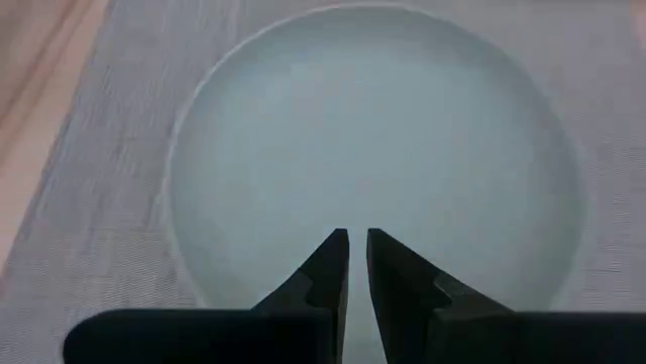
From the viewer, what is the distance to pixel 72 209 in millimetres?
179

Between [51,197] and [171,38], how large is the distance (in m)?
0.124

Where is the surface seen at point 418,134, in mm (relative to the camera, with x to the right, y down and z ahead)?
(54, -28, 186)

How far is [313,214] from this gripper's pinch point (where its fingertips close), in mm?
66

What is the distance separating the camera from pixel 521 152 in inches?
7.10

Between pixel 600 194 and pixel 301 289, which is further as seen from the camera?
pixel 600 194

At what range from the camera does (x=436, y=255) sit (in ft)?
0.534

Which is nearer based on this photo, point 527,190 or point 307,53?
point 527,190

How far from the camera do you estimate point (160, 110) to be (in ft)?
0.660

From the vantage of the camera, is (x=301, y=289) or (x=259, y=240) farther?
(x=259, y=240)

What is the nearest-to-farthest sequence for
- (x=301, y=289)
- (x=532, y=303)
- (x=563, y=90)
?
(x=301, y=289) < (x=532, y=303) < (x=563, y=90)

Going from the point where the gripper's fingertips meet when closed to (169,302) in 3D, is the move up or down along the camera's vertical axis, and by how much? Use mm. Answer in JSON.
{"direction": "down", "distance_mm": 40}

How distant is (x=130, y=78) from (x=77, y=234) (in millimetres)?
102

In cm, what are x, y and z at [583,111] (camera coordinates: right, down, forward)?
(15.4, -4.3, 19.1)

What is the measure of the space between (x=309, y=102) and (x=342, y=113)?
0.069 feet

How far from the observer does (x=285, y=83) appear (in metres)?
0.195

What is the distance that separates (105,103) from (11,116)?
0.059 metres

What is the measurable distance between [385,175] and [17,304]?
19.8 centimetres

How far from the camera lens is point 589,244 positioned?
164 millimetres

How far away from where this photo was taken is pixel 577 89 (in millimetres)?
197

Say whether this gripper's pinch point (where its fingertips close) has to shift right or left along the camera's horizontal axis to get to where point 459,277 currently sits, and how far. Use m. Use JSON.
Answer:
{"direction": "right", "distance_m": 0.055}

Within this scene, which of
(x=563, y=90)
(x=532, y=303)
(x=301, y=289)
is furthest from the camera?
(x=563, y=90)

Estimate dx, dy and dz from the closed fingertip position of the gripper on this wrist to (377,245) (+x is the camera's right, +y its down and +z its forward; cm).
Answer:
(0.4, -0.2, -1.8)

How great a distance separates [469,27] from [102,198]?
0.251 m

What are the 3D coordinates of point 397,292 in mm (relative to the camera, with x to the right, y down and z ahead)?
(17, 24, 74)

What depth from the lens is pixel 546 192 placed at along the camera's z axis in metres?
0.171

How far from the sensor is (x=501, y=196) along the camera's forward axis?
174mm
